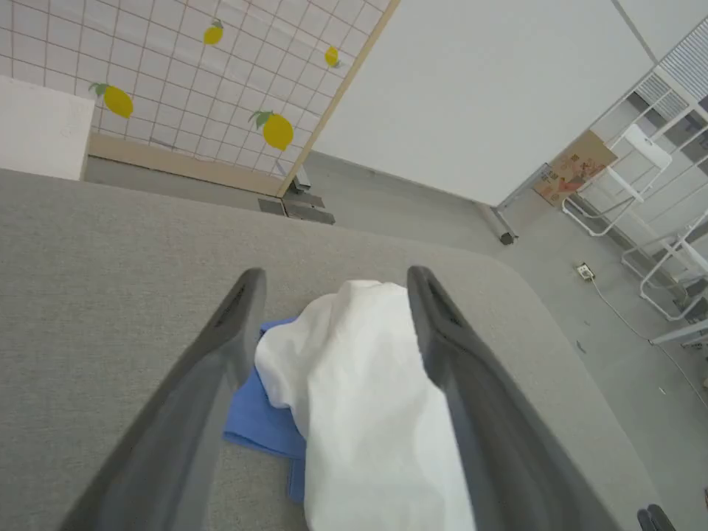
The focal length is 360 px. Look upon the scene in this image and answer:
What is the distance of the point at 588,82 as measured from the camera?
4.328 ft

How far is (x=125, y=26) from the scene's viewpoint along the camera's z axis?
1.880ft

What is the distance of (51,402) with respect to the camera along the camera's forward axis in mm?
191

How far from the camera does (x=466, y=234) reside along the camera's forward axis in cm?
165.9

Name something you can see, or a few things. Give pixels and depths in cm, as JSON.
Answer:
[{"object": "garment", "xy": [362, 398], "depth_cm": 26.6}]

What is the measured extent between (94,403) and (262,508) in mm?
120

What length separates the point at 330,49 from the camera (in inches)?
28.81

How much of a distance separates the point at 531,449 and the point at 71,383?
0.24 meters

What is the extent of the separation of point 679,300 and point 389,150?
115.45 inches

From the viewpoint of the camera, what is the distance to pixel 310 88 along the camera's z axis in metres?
0.79

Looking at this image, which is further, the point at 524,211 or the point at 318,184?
the point at 524,211

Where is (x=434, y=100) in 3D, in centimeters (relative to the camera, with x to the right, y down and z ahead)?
(25.4, -52.8, 116.4)

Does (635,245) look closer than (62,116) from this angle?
No

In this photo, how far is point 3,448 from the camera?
0.17 meters

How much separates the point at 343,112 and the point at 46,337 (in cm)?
102.7

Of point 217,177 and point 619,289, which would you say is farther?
point 619,289

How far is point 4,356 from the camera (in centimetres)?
18.9

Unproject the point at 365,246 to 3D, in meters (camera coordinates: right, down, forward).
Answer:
(0.014, -0.026, 0.480)
